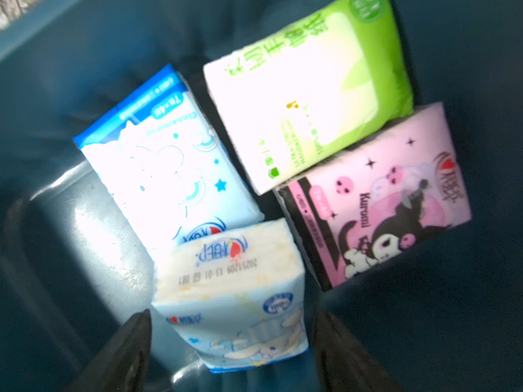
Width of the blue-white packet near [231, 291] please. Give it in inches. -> Looks like 2 in.
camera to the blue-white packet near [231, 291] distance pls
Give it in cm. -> The blue-white packet near [231, 291] sits about 8 cm away.
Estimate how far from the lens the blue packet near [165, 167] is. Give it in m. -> The blue packet near [165, 167] sits about 0.10 m away.
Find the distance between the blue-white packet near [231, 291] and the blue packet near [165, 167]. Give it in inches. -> That's roughly 2 in.
